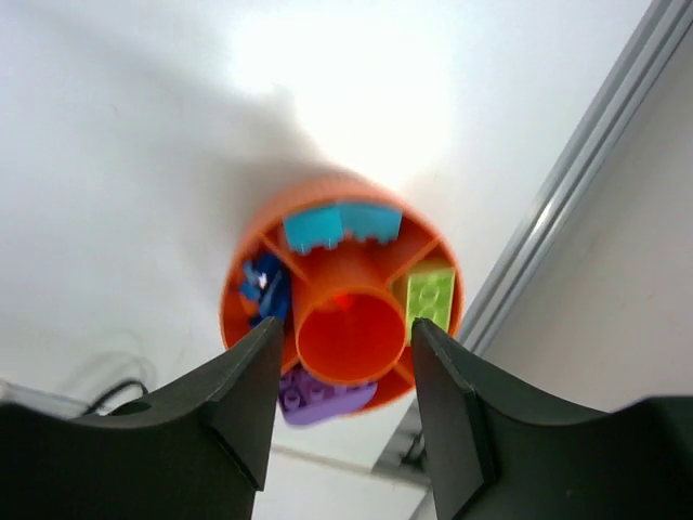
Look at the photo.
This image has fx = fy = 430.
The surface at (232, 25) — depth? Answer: That's 27 cm.
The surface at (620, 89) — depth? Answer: That's 33 cm.
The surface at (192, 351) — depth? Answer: That's 35 cm.
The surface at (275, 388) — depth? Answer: That's 11 cm.
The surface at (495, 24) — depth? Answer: That's 30 cm.
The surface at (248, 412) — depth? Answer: That's 8 cm.
